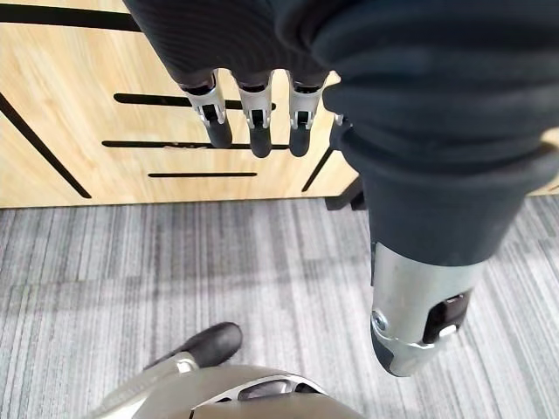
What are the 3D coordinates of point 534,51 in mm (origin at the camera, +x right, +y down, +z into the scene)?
(37, -25, 39)

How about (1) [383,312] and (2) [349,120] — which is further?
(1) [383,312]

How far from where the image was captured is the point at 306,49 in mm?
64

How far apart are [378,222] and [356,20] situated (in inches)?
1.83

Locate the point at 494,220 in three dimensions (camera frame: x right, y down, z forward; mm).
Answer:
(47, 0, 60)

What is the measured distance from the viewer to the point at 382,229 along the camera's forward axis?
0.240 feet

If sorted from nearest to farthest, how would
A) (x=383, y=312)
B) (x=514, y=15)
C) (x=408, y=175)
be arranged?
(x=514, y=15)
(x=408, y=175)
(x=383, y=312)

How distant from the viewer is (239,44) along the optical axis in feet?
0.247

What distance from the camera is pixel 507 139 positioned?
0.160ft

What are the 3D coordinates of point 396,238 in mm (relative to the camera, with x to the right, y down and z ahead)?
(29, 5, 70)

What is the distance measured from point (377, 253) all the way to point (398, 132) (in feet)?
0.129

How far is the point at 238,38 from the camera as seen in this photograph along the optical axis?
0.241 ft

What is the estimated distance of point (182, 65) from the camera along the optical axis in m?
0.088

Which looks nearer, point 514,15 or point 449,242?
point 514,15

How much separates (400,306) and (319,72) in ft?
0.280

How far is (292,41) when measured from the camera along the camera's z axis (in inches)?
2.43

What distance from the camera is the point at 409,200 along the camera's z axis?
0.060m

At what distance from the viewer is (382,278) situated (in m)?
0.083

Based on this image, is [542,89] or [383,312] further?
[383,312]

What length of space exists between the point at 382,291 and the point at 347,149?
0.047 metres

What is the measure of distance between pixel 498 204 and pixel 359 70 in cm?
4.1

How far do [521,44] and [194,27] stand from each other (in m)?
0.072

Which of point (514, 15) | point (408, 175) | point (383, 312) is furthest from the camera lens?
point (383, 312)
